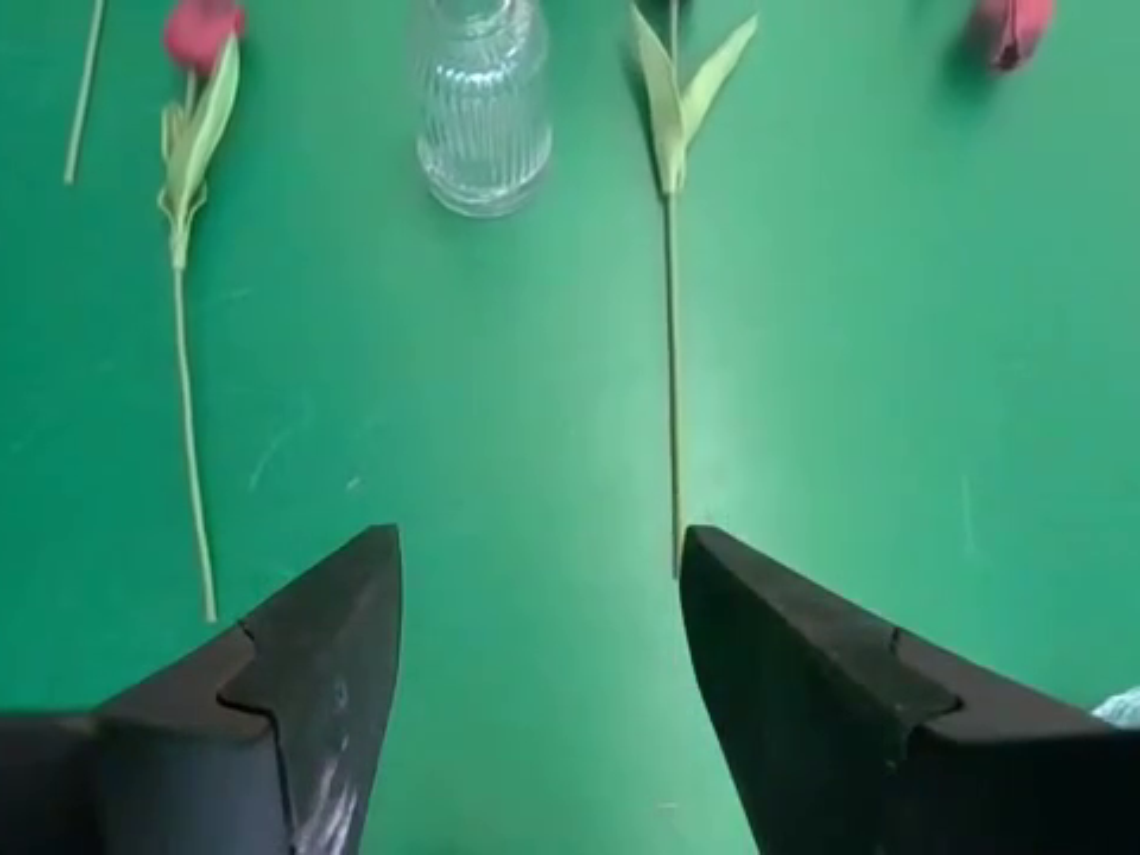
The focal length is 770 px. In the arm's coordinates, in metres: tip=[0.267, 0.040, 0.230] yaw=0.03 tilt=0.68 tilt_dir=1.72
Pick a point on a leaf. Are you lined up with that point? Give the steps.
Leaf: pixel (713, 72)
Going straight down, the gripper lands at: (549, 640)
Error right in the image ≈ 0.089 m
Error up in the image ≈ 0.273 m
Image right, in the arm's axes = (cos(yaw), sin(yaw)) = (cos(0.03), sin(0.03)) = (1.000, 0.030)
Image up, in the arm's axes = (-sin(yaw), cos(yaw)) = (-0.030, 1.000)
Move = error right · image right + error up · image up = 0.089 · (1.000, 0.030) + 0.273 · (-0.030, 1.000) = (0.081, 0.276) m
Goal = tip + move = (0.267, 0.040) + (0.081, 0.276) = (0.348, 0.316) m
Distance to move = √(0.081² + 0.276²) = 0.288 m
Lined up (within 0.02 m)? 0.288 ≥ 0.02, so no
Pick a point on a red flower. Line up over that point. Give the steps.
Red flower: pixel (186, 46)
Going straight down, the gripper lands at: (549, 640)
Error right in the image ≈ -0.174 m
Error up in the image ≈ 0.287 m
Image right, in the arm's axes = (cos(yaw), sin(yaw)) = (cos(0.03), sin(0.03)) = (1.000, 0.030)
Image up, in the arm's axes = (-sin(yaw), cos(yaw)) = (-0.030, 1.000)
Move = error right · image right + error up · image up = -0.174 · (1.000, 0.030) + 0.287 · (-0.030, 1.000) = (-0.183, 0.282) m
Goal = tip + move = (0.267, 0.040) + (-0.183, 0.282) = (0.084, 0.322) m
Distance to move = √((-0.183)² + 0.282²) = 0.336 m
Lined up before moving (within 0.02 m)? 0.336 ≥ 0.02, so no
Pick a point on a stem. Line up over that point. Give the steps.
Stem: pixel (181, 317)
Going straight down, the gripper lands at: (549, 640)
Error right in the image ≈ -0.176 m
Error up in the image ≈ 0.154 m
Image right, in the arm's axes = (cos(yaw), sin(yaw)) = (cos(0.03), sin(0.03)) = (1.000, 0.030)
Image up, in the arm's axes = (-sin(yaw), cos(yaw)) = (-0.030, 1.000)
Move = error right · image right + error up · image up = -0.176 · (1.000, 0.030) + 0.154 · (-0.030, 1.000) = (-0.181, 0.149) m
Goal = tip + move = (0.267, 0.040) + (-0.181, 0.149) = (0.086, 0.189) m
Distance to move = √((-0.181)² + 0.149²) = 0.234 m
Lined up before moving (within 0.02 m)? 0.234 ≥ 0.02, so no
